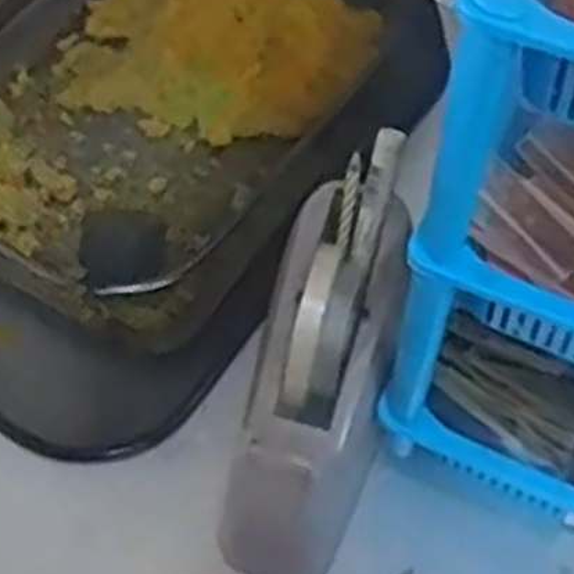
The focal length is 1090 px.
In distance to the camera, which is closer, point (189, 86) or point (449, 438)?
point (449, 438)

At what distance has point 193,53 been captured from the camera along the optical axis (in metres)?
0.78

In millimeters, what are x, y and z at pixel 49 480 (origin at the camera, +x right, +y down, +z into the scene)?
(-156, 127, 710)

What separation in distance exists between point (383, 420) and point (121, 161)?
286 millimetres

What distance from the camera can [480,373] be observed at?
0.60m

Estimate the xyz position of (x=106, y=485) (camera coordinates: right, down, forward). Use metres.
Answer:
(-0.122, 0.133, 0.729)

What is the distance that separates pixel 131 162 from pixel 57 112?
6.9 centimetres

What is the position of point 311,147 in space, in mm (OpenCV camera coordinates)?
(15, -90, 706)

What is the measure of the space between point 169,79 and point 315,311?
289 millimetres

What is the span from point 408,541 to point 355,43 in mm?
357

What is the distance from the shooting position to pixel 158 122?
784 millimetres

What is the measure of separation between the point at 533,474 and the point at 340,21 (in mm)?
352

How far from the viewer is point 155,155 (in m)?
0.77

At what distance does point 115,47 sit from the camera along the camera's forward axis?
0.81 meters

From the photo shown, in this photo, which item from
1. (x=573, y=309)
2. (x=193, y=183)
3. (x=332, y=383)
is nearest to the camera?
(x=573, y=309)

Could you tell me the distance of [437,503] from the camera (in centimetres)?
61.7

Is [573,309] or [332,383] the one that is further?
[332,383]

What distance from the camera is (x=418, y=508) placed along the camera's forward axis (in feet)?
2.02

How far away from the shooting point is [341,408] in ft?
1.93

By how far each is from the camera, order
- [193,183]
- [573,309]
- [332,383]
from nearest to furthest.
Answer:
[573,309] < [332,383] < [193,183]

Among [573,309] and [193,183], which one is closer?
[573,309]

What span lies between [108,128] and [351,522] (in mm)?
339

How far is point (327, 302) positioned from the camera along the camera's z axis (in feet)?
1.89
